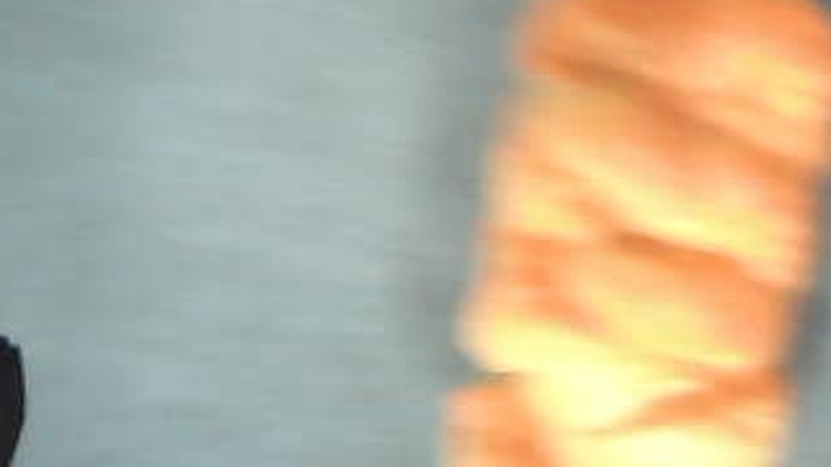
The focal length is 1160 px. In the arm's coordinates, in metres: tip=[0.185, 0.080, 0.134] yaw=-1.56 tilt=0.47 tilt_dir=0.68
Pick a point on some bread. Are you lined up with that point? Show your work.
Bread: pixel (656, 274)
Spot straight below the gripper: (597, 256)
Offset right in the image ≈ 0.011 m
Offset up in the image ≈ -0.003 m
Image right, in the arm's axes = (cos(yaw), sin(yaw)) = (cos(-1.56), sin(-1.56)) = (0.011, -1.000)
Image up, in the arm's axes = (-sin(yaw), cos(yaw)) = (1.000, 0.011)
Move = offset right × image right + offset up × image up = 0.011 × (0.011, -1.000) + (-0.003) × (1.000, 0.011) = (-0.003, -0.011) m
Target = tip + move = (0.185, 0.080) + (-0.003, -0.011) = (0.182, 0.069) m
Length of the move = √((-0.003)² + (-0.011)²) = 0.011 m
Lined up (within 0.02 m)? 0.011 < 0.02, so yes
